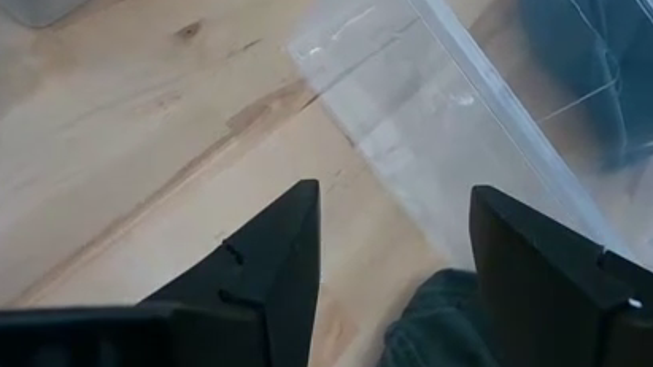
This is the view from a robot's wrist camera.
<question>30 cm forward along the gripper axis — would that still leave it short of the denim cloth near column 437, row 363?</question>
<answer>no</answer>
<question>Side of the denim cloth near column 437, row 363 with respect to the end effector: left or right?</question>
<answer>right</answer>
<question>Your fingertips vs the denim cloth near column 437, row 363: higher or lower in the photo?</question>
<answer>higher</answer>
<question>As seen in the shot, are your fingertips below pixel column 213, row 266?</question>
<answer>no</answer>
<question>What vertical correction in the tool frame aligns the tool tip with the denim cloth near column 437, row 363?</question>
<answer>down 20.0 cm</answer>
